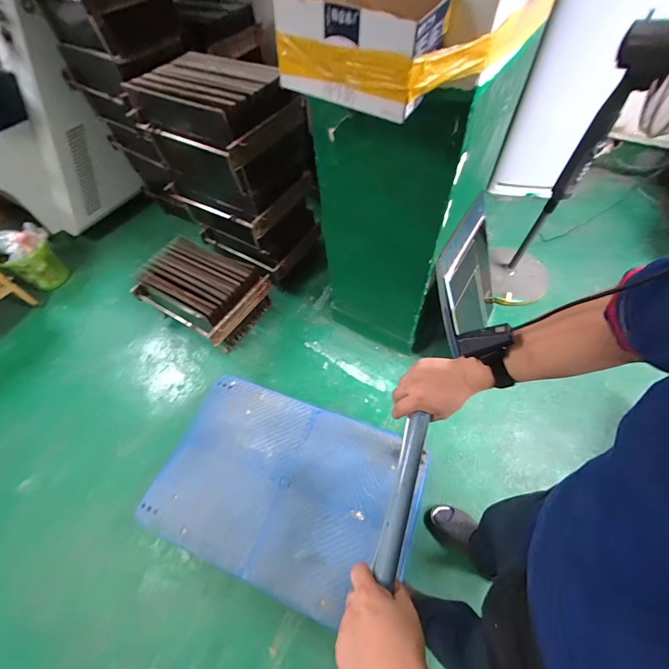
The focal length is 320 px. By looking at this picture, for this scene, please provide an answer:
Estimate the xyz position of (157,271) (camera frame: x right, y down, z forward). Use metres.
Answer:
(-0.831, -0.296, 1.512)

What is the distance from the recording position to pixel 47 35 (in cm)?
147.3

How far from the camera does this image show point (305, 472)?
108.6 centimetres

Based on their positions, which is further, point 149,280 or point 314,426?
point 149,280

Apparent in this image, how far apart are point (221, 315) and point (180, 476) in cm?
64.1

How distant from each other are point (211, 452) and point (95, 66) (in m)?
1.776

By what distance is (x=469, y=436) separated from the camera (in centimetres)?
130.9

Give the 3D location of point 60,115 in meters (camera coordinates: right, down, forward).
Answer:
(-1.415, -1.134, 1.669)

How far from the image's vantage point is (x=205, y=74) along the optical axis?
1.253 metres

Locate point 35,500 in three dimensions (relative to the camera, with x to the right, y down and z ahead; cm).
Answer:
(-121.7, 67.6, 131.4)

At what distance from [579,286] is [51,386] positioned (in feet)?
8.643

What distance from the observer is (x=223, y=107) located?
1.113 m

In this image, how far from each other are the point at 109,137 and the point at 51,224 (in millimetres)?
680

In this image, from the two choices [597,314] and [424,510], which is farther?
[424,510]

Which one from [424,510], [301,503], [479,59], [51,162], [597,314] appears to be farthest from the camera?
[51,162]

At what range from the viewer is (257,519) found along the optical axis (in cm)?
104.3

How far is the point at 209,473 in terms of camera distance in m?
1.138

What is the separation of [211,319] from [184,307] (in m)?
0.179

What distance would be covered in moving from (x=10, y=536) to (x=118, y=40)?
6.503 feet

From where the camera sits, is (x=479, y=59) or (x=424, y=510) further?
(x=424, y=510)

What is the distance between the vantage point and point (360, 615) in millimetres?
363

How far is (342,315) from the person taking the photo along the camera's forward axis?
61.18 inches

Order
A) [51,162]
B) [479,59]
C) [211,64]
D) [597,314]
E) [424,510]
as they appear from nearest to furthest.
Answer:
[597,314]
[479,59]
[424,510]
[211,64]
[51,162]
